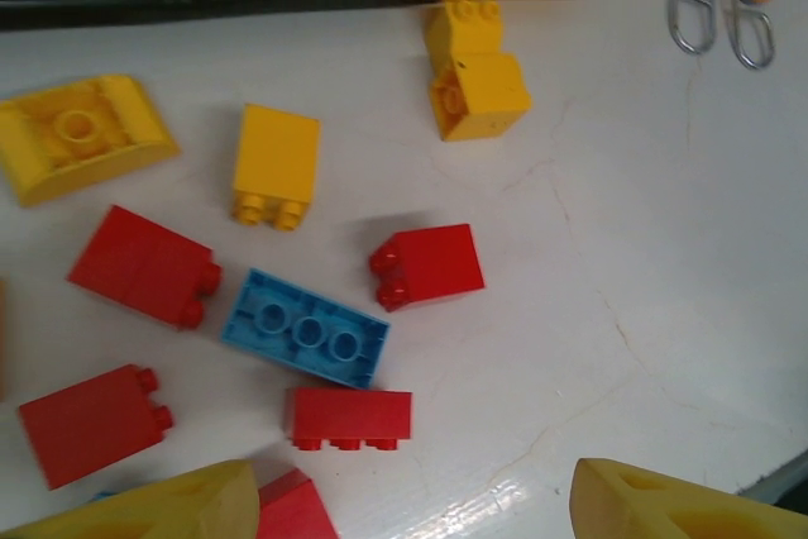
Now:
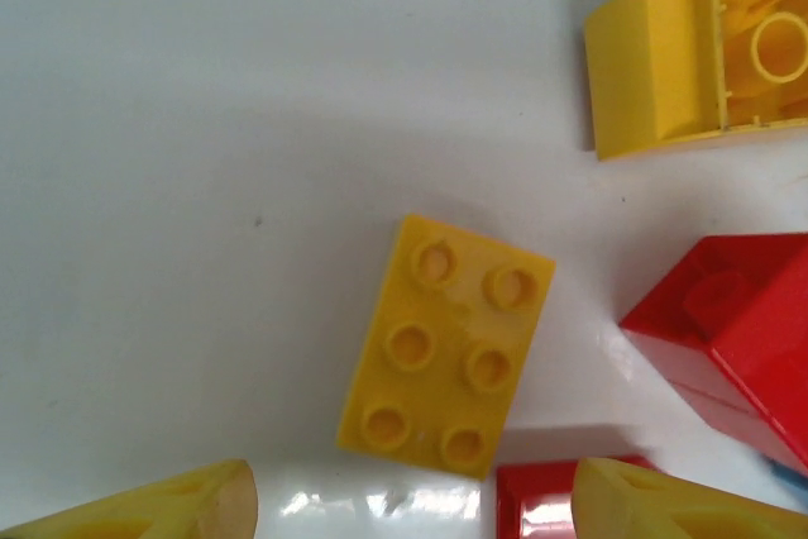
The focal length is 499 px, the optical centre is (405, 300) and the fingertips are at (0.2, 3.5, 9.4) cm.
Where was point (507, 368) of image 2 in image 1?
out of view
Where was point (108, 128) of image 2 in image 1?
out of view
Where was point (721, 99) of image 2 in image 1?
[47, 158]
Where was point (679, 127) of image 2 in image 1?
[35, 176]
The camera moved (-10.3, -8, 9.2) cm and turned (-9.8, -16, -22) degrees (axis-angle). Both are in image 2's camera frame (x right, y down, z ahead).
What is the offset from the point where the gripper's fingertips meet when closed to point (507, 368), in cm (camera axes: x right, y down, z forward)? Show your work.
Match in image 1: out of view, so can't triangulate
Estimated depth ≈ 9.7 cm
Right of the camera = (x − centre x) × depth / focal length = (507 − 405) × 9.7 / 499 = 2.0 cm
Down from the camera = (y − centre y) × depth / focal length = (368 − 300) × 9.7 / 499 = 1.3 cm
From the fingertips = (right, down, depth) − fingertips = (2.0, 1.3, 9.7) − (0.2, 3.5, 9.4) = (1.8, -2.2, 0.3) cm
Between the fingers? maybe
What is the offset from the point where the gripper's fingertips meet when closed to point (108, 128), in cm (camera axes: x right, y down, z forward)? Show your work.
Match in image 1: out of view, so can't triangulate
Estimated depth ≈ 10.5 cm
Right of the camera = (x − centre x) × depth / focal length = (108 − 405) × 10.5 / 499 = -6.2 cm
Down from the camera = (y − centre y) × depth / focal length = (128 − 300) × 10.5 / 499 = -3.6 cm
From the fingertips = (right, down, depth) − fingertips = (-6.2, -3.6, 10.5) − (0.2, 3.5, 9.4) = (-6.4, -7.1, 1.1) cm
Between the fingers? no
